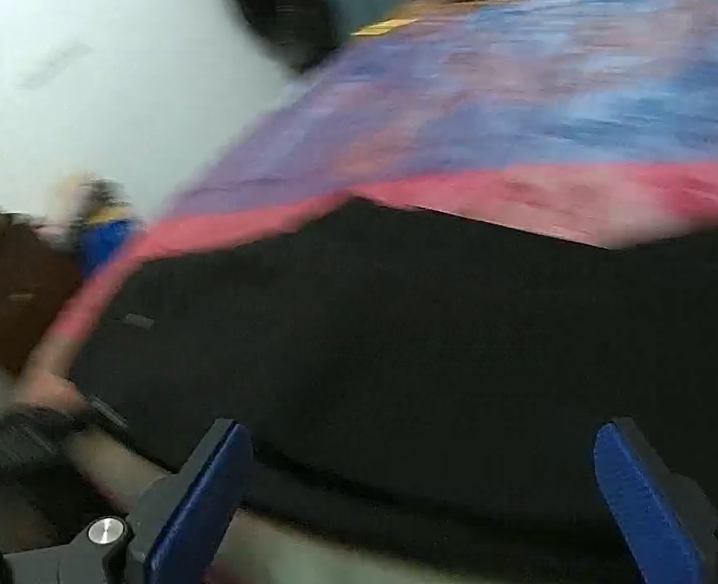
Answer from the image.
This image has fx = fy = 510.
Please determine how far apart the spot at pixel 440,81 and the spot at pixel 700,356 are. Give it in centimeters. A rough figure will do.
It comes to 55 centimeters.
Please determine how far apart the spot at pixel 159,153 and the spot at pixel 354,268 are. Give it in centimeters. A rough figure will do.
It comes to 209 centimeters.
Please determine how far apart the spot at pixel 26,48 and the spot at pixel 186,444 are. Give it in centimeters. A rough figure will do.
It comes to 211 centimeters.
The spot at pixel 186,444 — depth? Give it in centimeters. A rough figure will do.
It's about 28 centimeters away.
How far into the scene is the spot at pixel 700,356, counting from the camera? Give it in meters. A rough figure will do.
The spot at pixel 700,356 sits about 0.17 meters away.
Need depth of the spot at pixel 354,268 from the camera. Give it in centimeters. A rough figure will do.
Its depth is about 34 centimeters.
